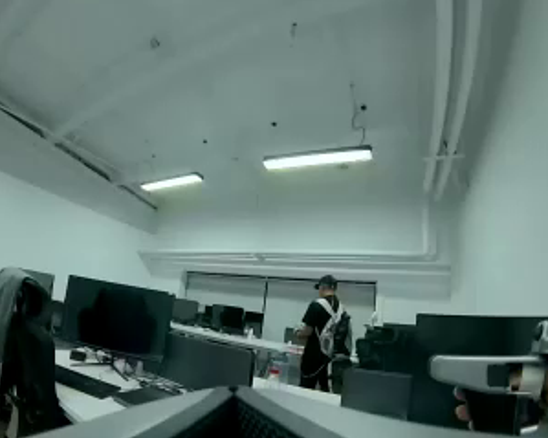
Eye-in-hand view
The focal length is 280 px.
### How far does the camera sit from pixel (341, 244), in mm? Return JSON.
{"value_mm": 4075}

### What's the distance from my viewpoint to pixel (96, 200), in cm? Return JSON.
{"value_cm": 439.7}

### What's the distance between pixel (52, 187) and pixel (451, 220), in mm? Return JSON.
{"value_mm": 5948}

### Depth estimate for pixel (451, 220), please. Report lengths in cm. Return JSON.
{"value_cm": 352.1}

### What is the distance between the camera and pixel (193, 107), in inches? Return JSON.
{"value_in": 128.5}

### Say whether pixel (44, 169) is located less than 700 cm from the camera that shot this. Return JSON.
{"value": true}

